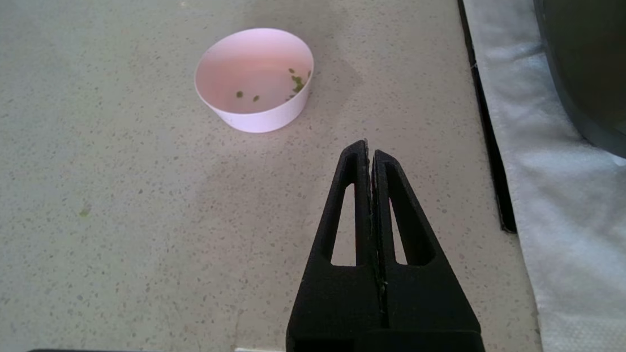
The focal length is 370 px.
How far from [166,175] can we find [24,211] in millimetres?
133

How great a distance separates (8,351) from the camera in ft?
0.98

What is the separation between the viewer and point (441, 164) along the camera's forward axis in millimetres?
347

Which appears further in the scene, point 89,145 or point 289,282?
point 89,145

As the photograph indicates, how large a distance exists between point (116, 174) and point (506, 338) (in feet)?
1.22

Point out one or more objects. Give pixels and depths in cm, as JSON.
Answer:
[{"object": "white cloth", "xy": [578, 190], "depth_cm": 31.4}]

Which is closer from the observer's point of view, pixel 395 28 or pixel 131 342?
pixel 131 342

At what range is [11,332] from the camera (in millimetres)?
304

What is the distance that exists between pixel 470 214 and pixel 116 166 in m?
0.34

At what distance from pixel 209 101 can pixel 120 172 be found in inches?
4.38

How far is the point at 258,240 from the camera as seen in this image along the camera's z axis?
0.32 m

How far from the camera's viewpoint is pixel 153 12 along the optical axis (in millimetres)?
493

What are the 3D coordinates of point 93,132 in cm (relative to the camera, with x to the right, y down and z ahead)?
(-23.0, -4.6, 39.4)

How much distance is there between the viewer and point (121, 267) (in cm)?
31.9

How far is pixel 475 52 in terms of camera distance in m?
0.41

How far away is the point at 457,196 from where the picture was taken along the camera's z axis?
328 millimetres

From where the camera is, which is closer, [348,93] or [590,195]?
[590,195]

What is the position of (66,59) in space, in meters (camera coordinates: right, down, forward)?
(-0.298, -0.142, 0.455)
